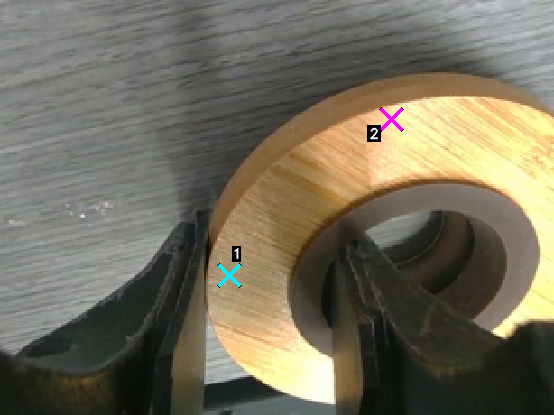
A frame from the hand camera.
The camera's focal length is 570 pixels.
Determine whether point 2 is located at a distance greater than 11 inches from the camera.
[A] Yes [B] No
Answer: [B]
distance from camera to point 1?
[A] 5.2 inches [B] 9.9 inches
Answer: [A]
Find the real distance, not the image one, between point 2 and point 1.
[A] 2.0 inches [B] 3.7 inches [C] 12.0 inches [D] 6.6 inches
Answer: [A]
